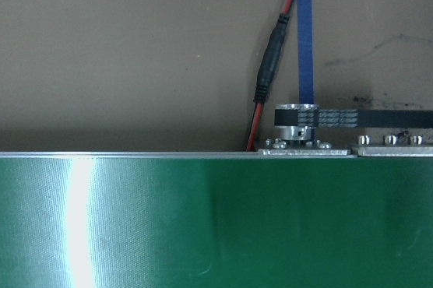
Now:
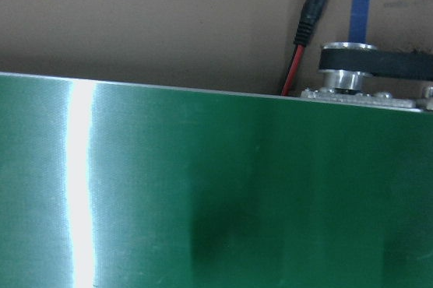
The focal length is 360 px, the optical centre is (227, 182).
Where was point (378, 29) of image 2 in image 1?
[323, 83]
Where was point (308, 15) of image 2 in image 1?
[262, 79]
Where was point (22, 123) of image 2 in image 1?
[32, 194]
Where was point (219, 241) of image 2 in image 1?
[203, 277]
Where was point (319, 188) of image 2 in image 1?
[282, 225]
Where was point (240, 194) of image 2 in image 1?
[217, 236]
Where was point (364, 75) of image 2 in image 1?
[311, 128]
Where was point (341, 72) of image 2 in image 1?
[292, 128]
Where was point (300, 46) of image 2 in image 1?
[259, 103]
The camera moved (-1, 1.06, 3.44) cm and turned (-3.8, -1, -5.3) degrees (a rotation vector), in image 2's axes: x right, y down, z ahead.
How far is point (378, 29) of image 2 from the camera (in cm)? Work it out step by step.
Match in image 1: (323, 83)
Lens distortion: small
With the camera's turn undone = (323, 83) rotated by (3.8, 1, 5.3) degrees = (342, 66)
Parallax in y = 66 - 29 = 37 px
Pixels from centre = 66 - 182 = -116 px
Depth = (focal length * move down - pixels from centre * move ahead) / parallax = (360 * 1.06 - (-116) * 3.44) / 37 = (381.6 - (-399.04)) / 37 = 780.64 / 37 = 21.1 cm
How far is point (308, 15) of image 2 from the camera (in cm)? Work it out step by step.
Match in image 1: (262, 79)
Lens distortion: small
With the camera's turn undone = (262, 79) rotated by (3.8, 1, 5.3) degrees = (280, 57)
Parallax in y = 57 - 15 = 42 px
Pixels from centre = 57 - 182 = -125 px
Depth = (focal length * move down - pixels from centre * move ahead) / parallax = (360 * 1.06 - (-125) * 3.44) / 42 = (381.6 - (-430)) / 42 = 811.6 / 42 = 19.3 cm
